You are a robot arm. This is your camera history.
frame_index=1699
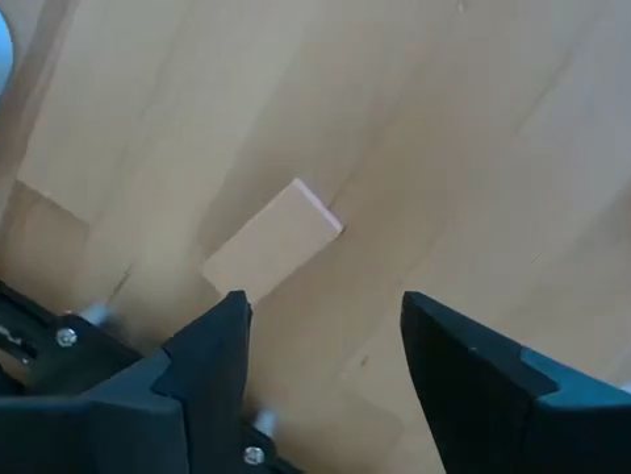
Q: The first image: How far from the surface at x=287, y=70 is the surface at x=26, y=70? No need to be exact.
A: ~12 cm
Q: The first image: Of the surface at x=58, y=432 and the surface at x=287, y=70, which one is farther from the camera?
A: the surface at x=287, y=70
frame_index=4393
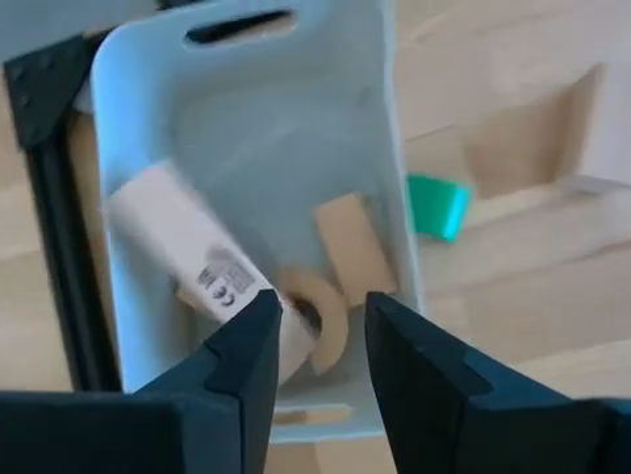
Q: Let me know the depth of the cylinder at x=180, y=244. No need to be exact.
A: ~20 cm
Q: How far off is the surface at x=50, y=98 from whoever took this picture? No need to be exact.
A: ~26 cm
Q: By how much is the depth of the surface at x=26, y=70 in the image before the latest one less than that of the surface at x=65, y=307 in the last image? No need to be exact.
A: 6 cm
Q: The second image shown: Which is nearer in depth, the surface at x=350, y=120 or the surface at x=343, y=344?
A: the surface at x=343, y=344
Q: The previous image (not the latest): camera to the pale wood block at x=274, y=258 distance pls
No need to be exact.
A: ~20 cm
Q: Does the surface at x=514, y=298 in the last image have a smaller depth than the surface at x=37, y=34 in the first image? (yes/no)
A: no
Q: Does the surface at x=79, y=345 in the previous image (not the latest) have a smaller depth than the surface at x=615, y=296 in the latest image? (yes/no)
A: yes
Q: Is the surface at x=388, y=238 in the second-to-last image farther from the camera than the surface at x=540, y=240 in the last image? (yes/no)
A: no
